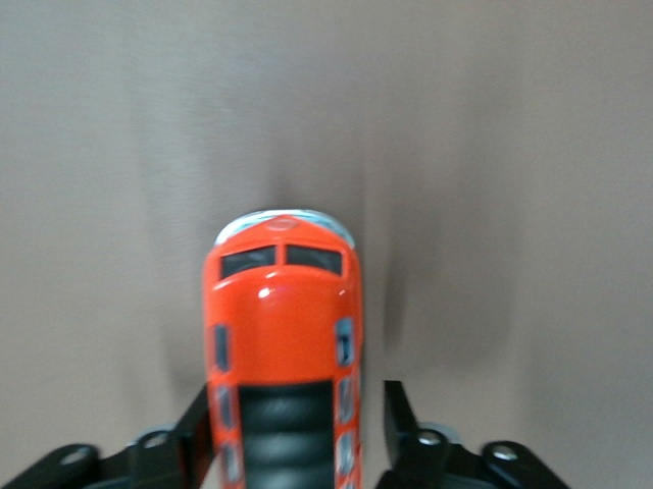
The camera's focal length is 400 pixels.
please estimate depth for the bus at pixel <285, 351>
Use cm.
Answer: Approx. 11.3 cm.
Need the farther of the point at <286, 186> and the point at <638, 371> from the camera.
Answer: The point at <638, 371>.
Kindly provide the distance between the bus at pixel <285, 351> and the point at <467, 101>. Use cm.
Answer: Approx. 11.5 cm.
